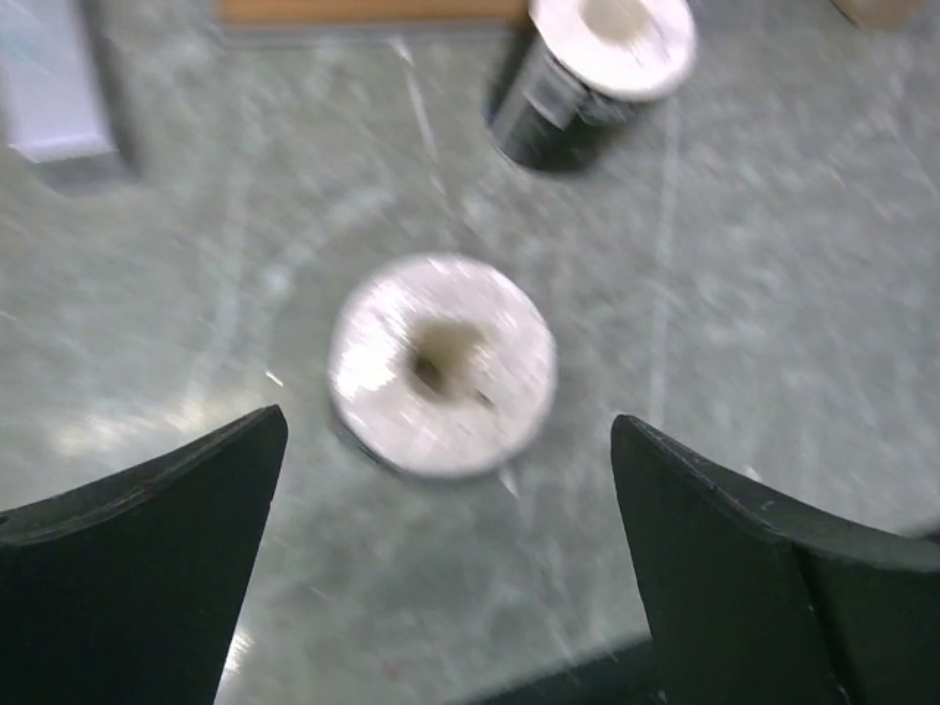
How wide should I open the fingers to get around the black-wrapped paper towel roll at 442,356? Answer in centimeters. 10.2 cm
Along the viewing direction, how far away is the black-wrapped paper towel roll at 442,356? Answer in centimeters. 25.4 cm
